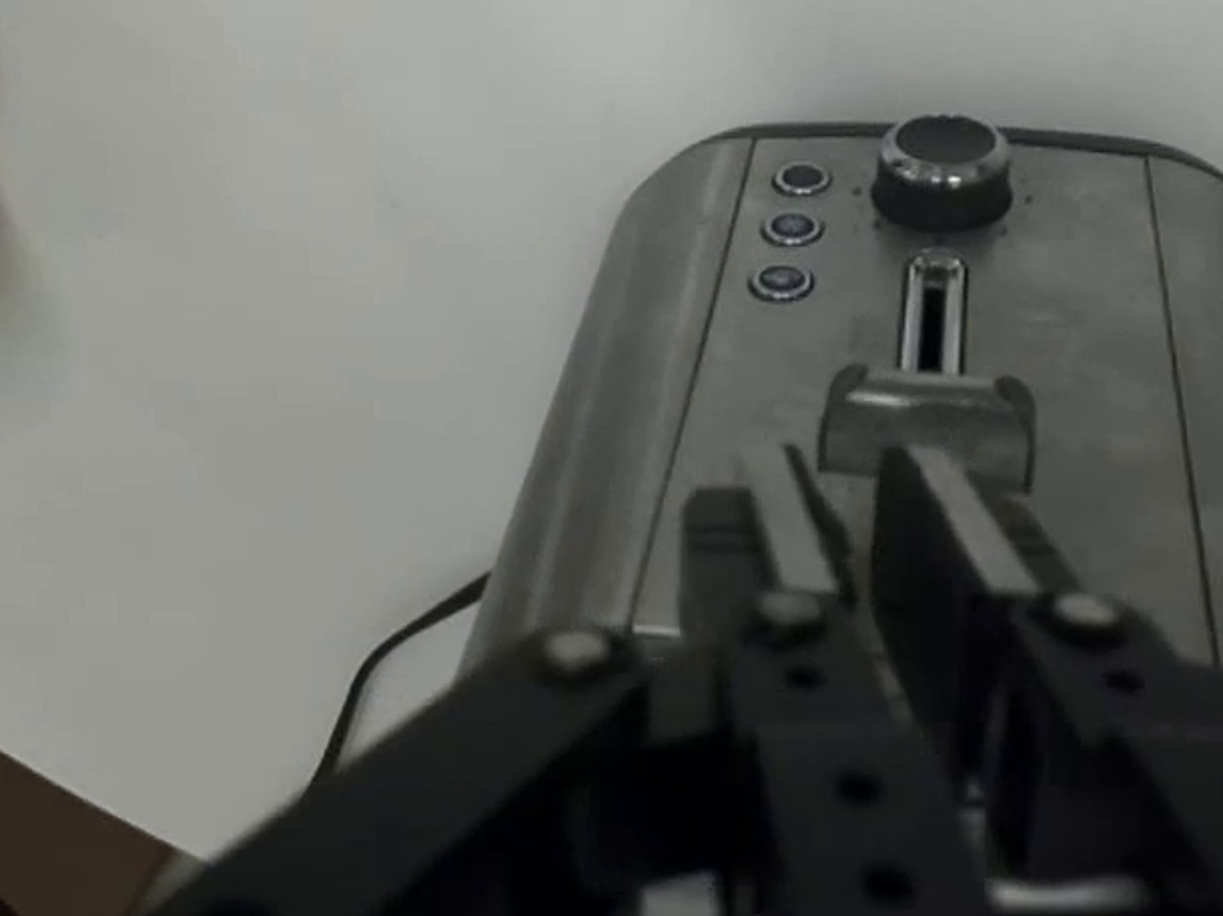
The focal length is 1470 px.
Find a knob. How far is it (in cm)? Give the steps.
Location: (937, 187)
Endpoints: (877, 173), (1007, 173)
Size in pixels = 1007 - 877 = 130 px
Actual size ≈ 2.5 cm
Depth = focal length × actual size / size in pixels = 1470 × 2.5 / 130 = 28.3 cm
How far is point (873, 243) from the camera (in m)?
0.290
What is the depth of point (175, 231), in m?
0.415
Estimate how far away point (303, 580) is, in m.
0.477
